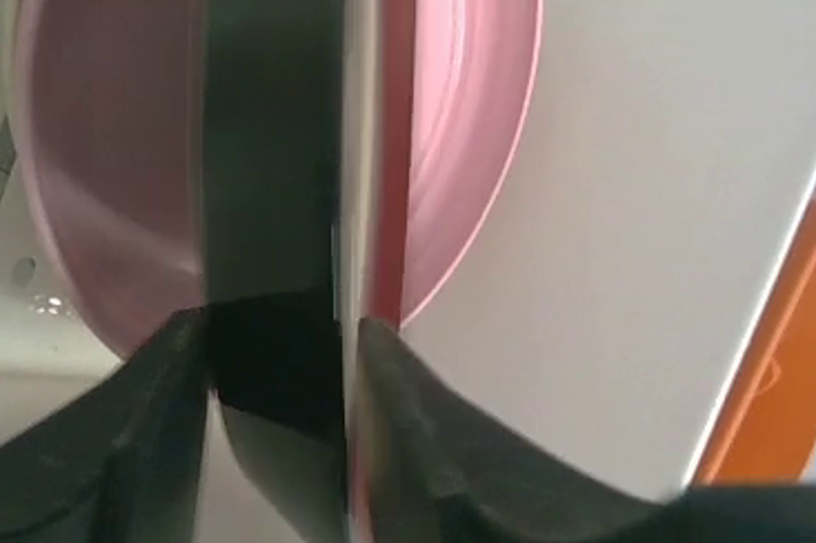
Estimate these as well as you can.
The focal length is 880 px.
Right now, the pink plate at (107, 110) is 0.086 meters from the gripper tips.
